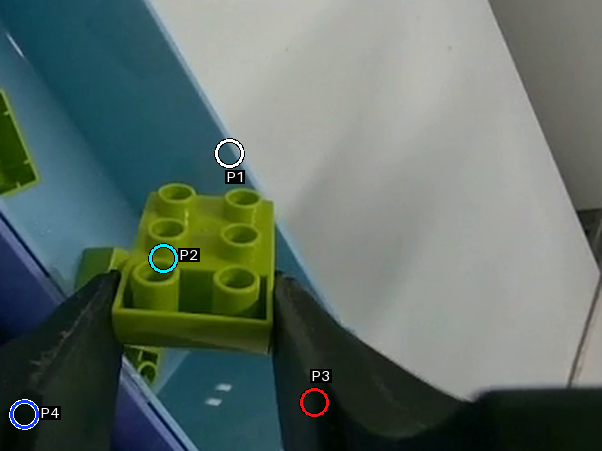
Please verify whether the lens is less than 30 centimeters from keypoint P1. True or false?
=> true
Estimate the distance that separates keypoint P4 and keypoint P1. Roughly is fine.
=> roughly 14 centimeters
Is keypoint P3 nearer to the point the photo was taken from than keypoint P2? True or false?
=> true
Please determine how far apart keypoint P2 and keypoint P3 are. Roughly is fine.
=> roughly 7 centimeters
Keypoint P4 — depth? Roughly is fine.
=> roughly 7 centimeters
